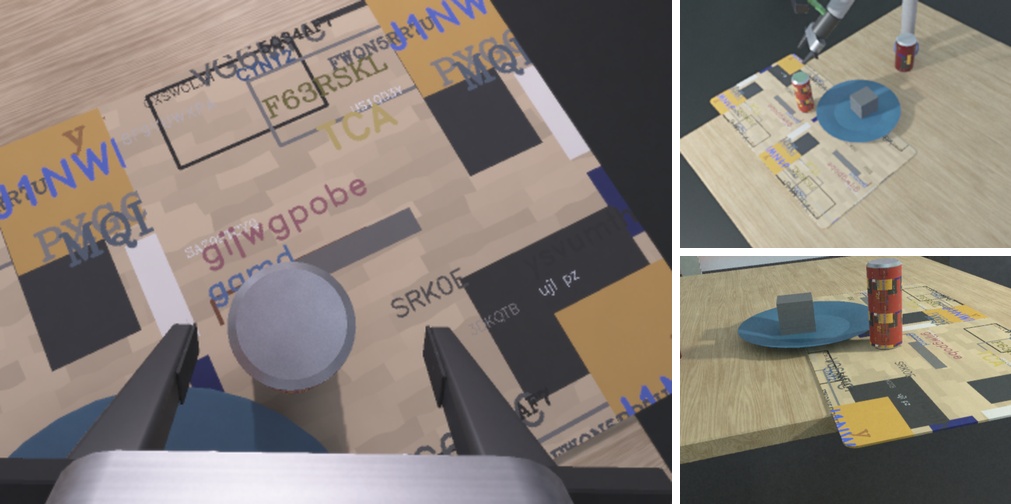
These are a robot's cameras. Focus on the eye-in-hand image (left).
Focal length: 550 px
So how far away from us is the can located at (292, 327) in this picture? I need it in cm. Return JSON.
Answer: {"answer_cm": 22.2}
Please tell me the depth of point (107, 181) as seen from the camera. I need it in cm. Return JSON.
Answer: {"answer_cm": 37.1}
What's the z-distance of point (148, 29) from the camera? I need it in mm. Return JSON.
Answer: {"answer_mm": 407}
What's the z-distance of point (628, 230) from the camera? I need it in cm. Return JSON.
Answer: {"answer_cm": 39.0}
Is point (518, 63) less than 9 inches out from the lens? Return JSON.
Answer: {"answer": false}
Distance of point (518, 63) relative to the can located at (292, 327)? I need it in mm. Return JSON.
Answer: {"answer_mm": 302}
